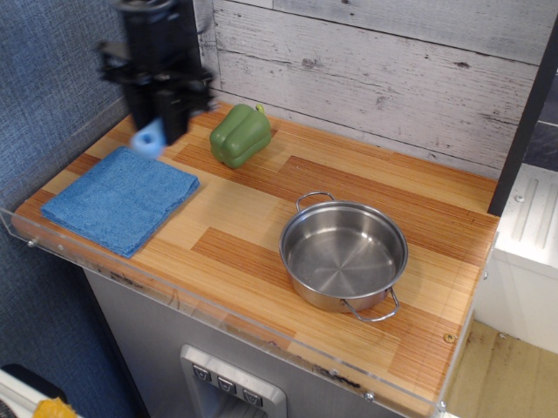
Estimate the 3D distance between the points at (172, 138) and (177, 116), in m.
0.023
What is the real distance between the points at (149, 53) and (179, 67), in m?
0.023
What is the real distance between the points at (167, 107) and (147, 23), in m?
0.061
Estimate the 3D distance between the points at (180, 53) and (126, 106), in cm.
6.0
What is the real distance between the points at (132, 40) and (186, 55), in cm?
4.1
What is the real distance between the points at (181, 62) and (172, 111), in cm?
3.7
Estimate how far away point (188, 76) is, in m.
0.372
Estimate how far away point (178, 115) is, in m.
0.395
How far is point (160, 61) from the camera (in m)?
0.372
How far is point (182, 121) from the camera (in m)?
0.421
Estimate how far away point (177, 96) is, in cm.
38.6
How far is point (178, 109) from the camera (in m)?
0.392
